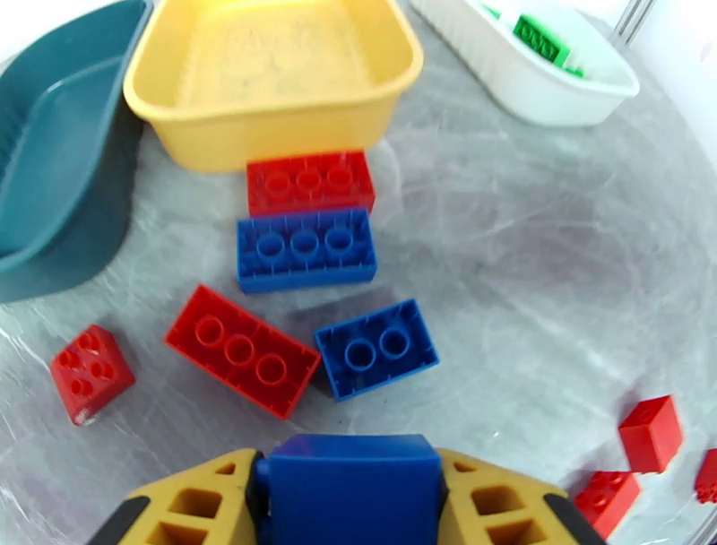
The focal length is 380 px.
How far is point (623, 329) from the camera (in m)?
0.198
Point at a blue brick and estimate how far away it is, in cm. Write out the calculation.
Pixel: (322, 248)
Edges: (238, 257), (372, 243)
Span in pixels = sqrt((372 - 238)**2 + (257 - 243)**2) = 135 px
Physical span ~ 6.3 cm
Distance = focal length * physical span / span in pixels = 380 * 6.3 / 135 = 17.7 cm
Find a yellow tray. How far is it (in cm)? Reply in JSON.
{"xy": [237, 82], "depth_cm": 23.4}
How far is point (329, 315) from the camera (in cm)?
18.5
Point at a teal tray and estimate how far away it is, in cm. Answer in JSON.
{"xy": [71, 133], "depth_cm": 21.1}
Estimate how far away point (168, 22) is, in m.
0.194
